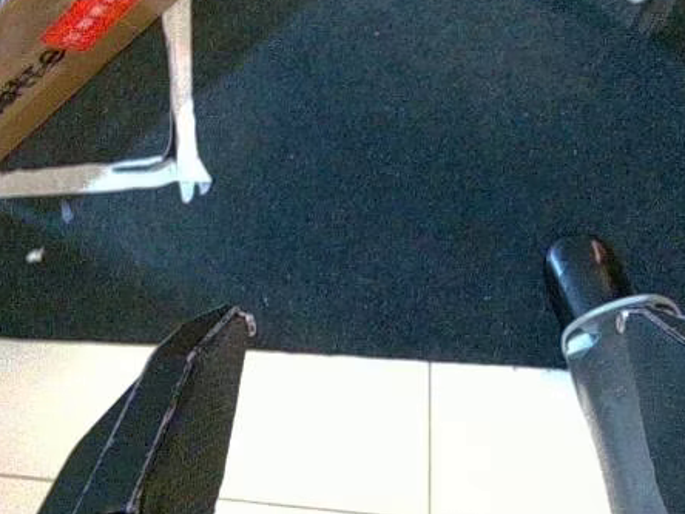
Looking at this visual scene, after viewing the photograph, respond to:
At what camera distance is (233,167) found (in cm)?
70.2

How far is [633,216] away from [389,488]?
0.388 m

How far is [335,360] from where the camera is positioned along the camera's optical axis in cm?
69.3

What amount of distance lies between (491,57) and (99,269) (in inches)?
19.91

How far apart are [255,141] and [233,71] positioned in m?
0.079

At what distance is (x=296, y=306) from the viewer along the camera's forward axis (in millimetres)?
697

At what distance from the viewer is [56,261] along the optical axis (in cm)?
78.1

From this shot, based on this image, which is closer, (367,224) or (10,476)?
(367,224)

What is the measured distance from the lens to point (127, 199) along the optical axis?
0.744 m

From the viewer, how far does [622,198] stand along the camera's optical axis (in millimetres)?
592

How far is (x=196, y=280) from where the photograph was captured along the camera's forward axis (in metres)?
0.728

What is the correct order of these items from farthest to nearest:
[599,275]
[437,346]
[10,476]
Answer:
[10,476]
[437,346]
[599,275]

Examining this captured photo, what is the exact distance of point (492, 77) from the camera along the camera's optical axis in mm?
615

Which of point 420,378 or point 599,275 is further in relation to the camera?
point 420,378

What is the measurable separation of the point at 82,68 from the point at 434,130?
392 mm

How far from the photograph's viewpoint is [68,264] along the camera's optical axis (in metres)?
0.776

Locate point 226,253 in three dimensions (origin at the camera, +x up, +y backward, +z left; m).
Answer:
(0.004, -0.715, 0.129)

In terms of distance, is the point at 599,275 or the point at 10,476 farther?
the point at 10,476

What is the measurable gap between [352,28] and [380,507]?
51.9cm

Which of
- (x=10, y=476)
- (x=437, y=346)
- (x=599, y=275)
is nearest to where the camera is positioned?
(x=599, y=275)

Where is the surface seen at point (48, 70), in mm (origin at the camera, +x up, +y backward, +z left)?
(194, -671, 303)

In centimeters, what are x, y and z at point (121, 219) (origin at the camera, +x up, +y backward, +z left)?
(4.4, -74.9, 25.5)

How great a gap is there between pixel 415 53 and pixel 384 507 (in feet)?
1.609
